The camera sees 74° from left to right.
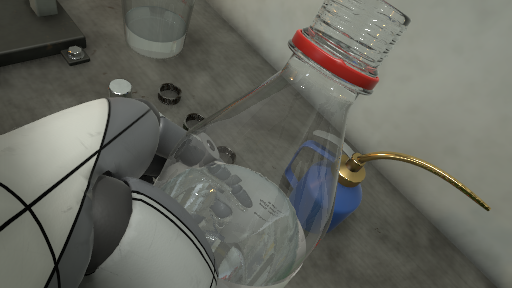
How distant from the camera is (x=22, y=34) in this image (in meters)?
0.49

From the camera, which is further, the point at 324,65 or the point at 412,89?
the point at 412,89

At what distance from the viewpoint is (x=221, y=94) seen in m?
0.57

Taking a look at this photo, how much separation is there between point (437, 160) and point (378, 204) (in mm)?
107

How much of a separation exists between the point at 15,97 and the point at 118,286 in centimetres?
48.7

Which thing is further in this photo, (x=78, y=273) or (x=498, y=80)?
(x=498, y=80)

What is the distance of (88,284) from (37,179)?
0.03 m

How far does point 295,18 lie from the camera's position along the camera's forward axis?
584 mm

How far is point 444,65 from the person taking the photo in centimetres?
43.9

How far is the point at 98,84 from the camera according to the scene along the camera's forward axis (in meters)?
0.51

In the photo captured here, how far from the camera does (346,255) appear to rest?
0.46m

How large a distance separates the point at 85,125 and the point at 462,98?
471 millimetres

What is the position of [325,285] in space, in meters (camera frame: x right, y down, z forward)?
(0.087, 0.177, 0.424)

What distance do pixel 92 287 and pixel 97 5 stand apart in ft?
2.17

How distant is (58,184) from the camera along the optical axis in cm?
6.9

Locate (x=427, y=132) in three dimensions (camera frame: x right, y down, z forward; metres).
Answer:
(0.248, -0.017, 0.491)

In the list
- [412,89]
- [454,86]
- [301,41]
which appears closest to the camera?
[301,41]

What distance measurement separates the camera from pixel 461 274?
49.4 cm

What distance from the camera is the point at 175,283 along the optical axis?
0.280ft

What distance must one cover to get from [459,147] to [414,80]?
0.362 ft

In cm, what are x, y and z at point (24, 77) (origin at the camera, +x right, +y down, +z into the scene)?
(-32.8, -9.4, 48.1)

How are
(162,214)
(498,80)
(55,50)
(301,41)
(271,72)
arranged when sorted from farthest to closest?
1. (271,72)
2. (55,50)
3. (498,80)
4. (301,41)
5. (162,214)

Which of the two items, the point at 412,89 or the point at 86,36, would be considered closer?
the point at 412,89
